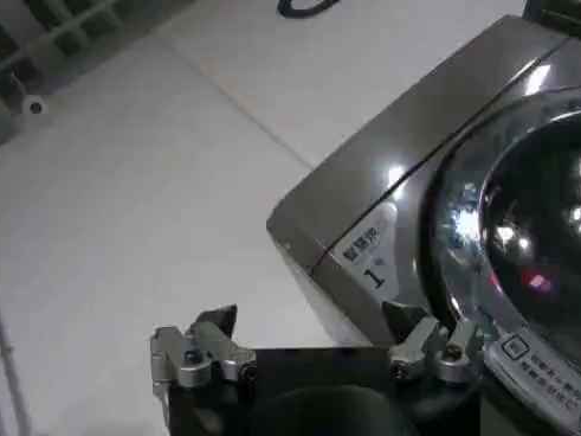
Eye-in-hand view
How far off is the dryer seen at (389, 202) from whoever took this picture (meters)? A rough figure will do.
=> approximately 0.62 meters
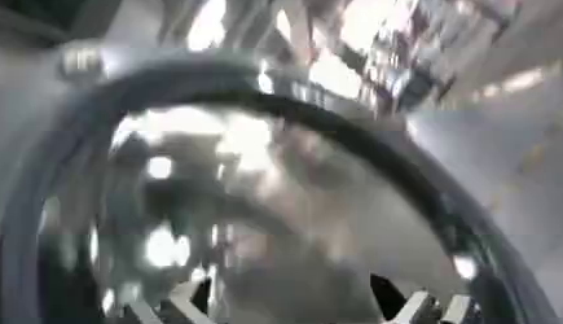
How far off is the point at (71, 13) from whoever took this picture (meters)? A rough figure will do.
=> approximately 4.69 meters
